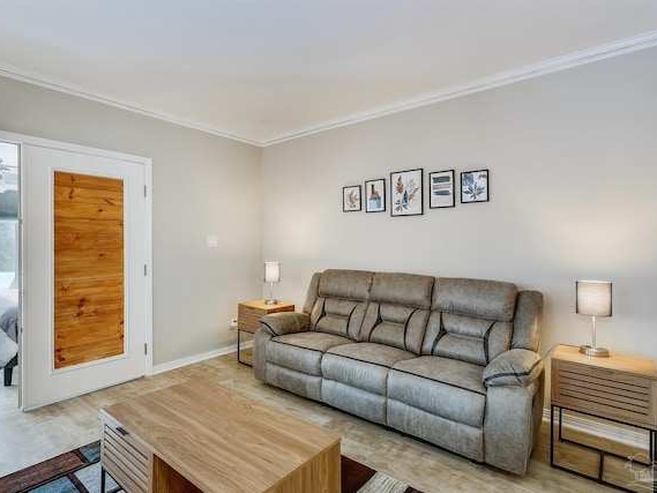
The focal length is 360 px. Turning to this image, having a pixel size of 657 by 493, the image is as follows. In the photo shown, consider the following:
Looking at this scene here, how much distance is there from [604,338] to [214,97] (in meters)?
3.66

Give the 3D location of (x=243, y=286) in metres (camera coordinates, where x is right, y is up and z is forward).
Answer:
(-1.08, -0.51, 4.50)

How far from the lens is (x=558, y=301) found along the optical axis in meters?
2.70

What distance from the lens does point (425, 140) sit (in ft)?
11.0

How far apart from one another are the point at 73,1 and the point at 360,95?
85.5 inches

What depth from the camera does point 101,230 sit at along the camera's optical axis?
3192mm

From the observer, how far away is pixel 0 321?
3276mm

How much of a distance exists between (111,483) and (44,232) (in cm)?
199

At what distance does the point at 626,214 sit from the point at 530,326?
3.20ft

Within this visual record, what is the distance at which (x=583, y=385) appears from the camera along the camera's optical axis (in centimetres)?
213

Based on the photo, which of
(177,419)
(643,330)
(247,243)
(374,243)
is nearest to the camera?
(177,419)

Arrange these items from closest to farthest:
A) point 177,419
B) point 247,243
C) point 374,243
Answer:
point 177,419, point 374,243, point 247,243

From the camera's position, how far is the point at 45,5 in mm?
1992

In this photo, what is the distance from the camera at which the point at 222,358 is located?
4127mm

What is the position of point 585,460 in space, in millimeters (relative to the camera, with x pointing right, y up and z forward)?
(1584, -1316, 2259)

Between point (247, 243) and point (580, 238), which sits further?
point (247, 243)

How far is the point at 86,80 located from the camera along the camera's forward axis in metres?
2.92

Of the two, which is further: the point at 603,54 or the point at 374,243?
the point at 374,243

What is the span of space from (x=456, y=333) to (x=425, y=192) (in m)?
1.30

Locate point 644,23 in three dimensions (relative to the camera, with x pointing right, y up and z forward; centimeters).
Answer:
(194, 137, 226)

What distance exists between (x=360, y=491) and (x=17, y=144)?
3397mm

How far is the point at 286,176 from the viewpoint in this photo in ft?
14.6

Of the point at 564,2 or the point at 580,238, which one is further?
the point at 580,238
